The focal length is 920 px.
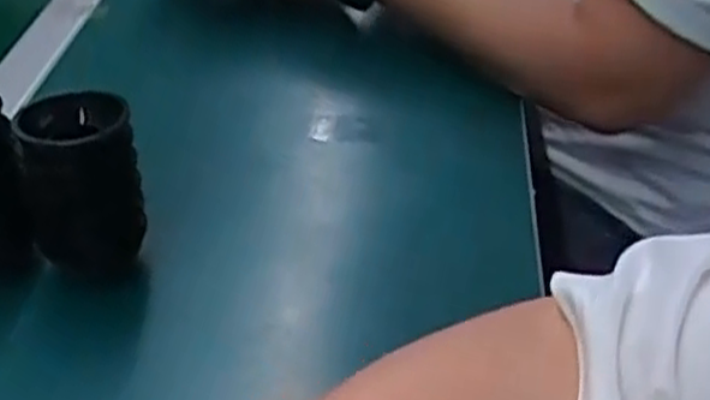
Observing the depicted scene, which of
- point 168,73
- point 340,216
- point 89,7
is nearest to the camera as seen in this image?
point 89,7

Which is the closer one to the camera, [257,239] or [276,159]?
[276,159]

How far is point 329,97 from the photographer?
841 mm

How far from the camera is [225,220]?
1107 millimetres

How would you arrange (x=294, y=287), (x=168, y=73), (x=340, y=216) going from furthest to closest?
(x=294, y=287), (x=340, y=216), (x=168, y=73)

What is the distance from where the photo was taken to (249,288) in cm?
120.0

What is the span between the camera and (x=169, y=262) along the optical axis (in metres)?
1.187

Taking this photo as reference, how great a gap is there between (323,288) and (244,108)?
33.1 cm

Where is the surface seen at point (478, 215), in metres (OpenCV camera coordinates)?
(0.126, 0.016, 0.937)

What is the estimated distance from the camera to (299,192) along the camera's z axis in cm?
102.5

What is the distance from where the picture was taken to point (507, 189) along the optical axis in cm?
88.0

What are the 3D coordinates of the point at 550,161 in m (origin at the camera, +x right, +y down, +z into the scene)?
(0.185, -0.036, 0.871)

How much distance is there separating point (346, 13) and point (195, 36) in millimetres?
166

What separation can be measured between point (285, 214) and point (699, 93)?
52.5 cm

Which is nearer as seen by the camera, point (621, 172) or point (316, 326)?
point (621, 172)

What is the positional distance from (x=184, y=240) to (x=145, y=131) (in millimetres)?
179

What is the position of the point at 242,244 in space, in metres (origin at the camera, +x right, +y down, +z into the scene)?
(-0.140, 0.055, 1.137)

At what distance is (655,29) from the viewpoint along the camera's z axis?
626mm

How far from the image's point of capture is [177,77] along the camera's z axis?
939 mm

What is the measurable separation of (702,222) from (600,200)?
8.9cm

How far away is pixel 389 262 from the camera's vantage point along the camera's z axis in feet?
3.587

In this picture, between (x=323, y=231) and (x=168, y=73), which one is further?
(x=323, y=231)

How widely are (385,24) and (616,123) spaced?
0.213 meters
